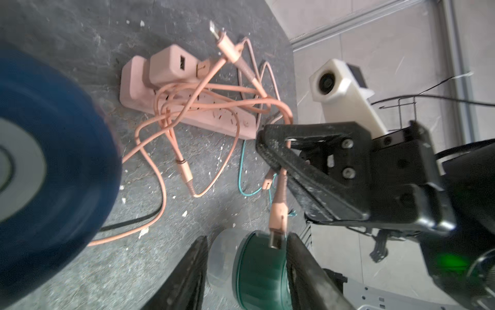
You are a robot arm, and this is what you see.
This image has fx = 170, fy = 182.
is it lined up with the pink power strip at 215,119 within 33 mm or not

No.

